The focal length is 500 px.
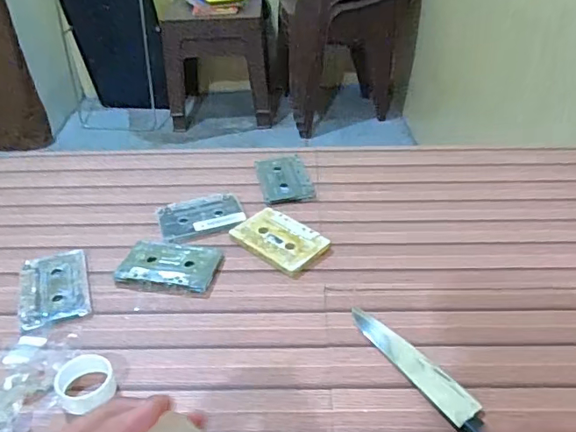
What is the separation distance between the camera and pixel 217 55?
2501 millimetres

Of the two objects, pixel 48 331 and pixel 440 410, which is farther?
pixel 48 331

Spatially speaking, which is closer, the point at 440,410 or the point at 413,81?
the point at 440,410

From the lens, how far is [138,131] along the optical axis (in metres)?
2.51

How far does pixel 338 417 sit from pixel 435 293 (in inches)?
6.93

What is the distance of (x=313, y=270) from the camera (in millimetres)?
518

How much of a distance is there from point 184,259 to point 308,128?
6.421 feet

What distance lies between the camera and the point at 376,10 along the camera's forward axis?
7.758ft

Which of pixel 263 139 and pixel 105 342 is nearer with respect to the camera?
pixel 105 342

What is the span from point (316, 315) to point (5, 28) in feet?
7.39

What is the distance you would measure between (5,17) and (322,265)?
7.121 feet

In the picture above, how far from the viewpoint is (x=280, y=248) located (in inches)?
21.03

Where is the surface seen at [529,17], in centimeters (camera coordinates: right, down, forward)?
(61.4, -50.6, 127.7)

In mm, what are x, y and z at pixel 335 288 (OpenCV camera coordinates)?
(47, 72, 496)

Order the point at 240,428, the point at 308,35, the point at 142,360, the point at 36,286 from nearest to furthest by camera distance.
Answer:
the point at 240,428
the point at 142,360
the point at 36,286
the point at 308,35

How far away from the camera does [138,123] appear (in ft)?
8.25

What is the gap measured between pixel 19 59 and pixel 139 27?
21.16 inches

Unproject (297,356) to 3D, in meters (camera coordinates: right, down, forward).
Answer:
(0.008, 0.121, 0.428)

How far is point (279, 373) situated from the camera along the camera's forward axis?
1.355 ft

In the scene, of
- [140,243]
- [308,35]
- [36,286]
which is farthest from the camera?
[308,35]

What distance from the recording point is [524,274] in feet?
1.75

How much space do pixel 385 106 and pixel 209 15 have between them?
1.00m

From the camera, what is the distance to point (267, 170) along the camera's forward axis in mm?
673
